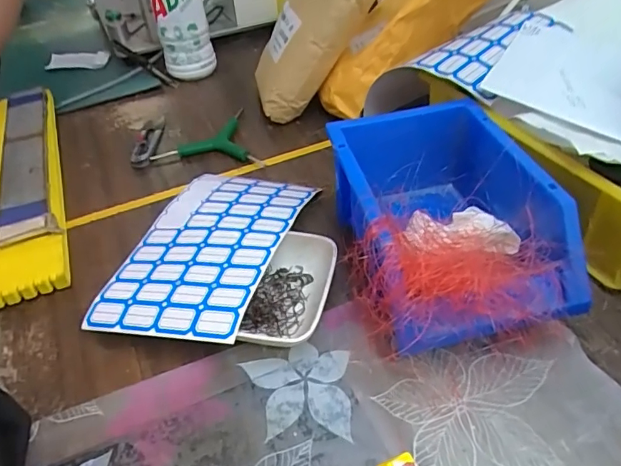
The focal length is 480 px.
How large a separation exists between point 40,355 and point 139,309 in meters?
0.076

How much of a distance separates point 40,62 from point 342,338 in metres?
0.667

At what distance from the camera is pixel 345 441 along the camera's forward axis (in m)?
0.269

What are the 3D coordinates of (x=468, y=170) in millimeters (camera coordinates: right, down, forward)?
(119, -47, 365)

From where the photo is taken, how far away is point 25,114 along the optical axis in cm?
54.5

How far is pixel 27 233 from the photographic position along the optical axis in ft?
1.317

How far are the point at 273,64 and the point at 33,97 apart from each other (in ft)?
0.955

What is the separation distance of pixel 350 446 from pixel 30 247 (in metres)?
0.303

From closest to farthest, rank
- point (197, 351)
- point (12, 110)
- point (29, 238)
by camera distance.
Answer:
point (197, 351), point (29, 238), point (12, 110)

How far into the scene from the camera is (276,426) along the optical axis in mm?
278

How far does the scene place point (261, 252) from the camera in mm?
345

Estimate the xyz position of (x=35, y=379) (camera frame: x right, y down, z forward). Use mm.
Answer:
(-179, 96, 316)

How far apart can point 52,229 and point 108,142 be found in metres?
0.155

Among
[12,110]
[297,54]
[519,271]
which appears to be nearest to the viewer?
[519,271]

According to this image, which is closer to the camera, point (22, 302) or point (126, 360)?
point (126, 360)

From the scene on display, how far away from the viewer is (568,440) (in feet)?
0.859

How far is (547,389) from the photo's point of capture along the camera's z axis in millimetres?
285

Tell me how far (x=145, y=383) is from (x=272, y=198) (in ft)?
0.585

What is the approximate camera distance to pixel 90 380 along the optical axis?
1.033ft

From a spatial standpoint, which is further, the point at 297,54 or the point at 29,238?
the point at 297,54

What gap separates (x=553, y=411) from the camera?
10.84 inches

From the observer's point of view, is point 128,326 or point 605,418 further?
point 128,326

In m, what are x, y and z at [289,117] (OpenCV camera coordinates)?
(-0.023, -0.128, 0.535)
